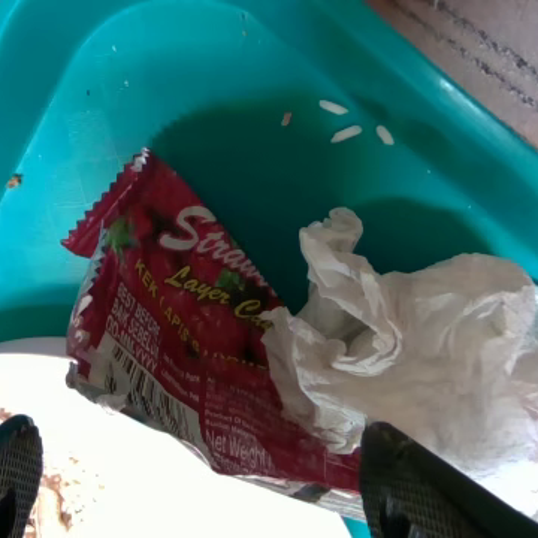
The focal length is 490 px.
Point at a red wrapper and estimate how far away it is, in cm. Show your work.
Pixel: (168, 328)
Endpoints: (82, 221), (289, 481)
Apparent span = √((289 − 82)² + (481 − 221)²) = 332 px
True span ≈ 7.2 cm
Depth = focal length × true span ÷ apparent span = 490 × 7.2 ÷ 332 = 10.6 cm
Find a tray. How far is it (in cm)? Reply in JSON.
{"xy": [105, 76], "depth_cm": 12.0}
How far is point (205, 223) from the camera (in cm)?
12.2
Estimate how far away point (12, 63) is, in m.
0.12
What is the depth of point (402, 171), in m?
0.11
